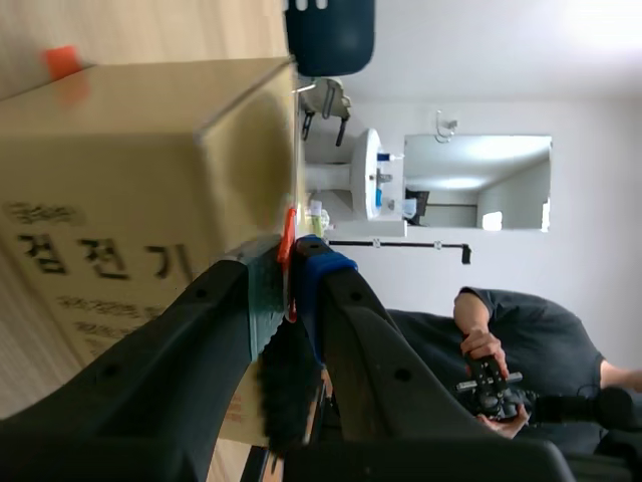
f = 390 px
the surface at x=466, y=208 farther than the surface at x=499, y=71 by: 0.65 meters
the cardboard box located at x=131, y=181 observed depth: 0.12 meters
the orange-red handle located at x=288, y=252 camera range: 0.11 meters
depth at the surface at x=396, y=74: 2.43 meters
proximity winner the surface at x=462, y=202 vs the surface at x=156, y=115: the surface at x=156, y=115
